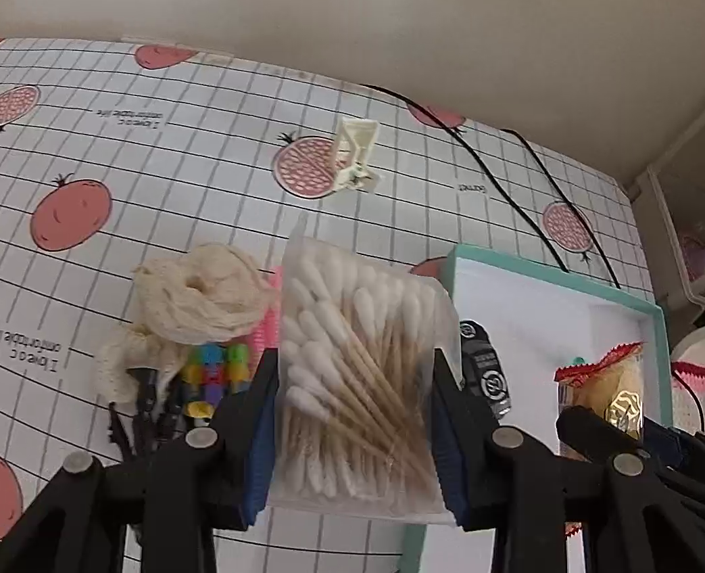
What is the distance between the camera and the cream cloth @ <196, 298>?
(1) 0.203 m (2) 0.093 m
1
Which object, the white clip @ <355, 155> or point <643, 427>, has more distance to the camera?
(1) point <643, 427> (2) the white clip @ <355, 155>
2
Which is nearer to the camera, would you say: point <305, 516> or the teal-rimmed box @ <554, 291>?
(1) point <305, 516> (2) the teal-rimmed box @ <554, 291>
1
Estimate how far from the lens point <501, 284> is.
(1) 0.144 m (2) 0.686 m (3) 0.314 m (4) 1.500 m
3
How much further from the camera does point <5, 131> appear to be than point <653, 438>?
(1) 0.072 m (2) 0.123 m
2
